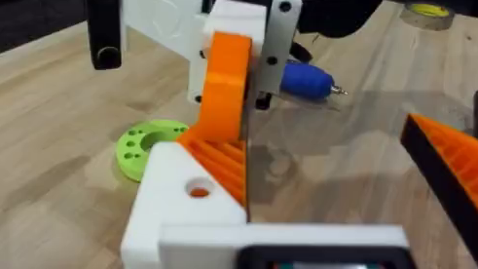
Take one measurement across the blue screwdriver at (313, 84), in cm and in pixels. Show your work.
True size ≈ 4.8 cm
Edge pixels: (309, 100), (319, 68)
Size in pixels = sqrt((319 - 309)^2 + (100 - 68)^2) = 34 px
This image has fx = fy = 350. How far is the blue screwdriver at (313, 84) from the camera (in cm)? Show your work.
Depth = focal length * true size / size in pixels = 350 * 4.8 / 34 = 49.4 cm
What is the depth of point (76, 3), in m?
3.23
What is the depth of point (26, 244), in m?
0.31
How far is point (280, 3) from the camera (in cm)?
22.4
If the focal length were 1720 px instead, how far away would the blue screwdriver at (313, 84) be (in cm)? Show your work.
Depth = focal length * true size / size in pixels = 1720 * 4.8 / 34 = 242.8 cm
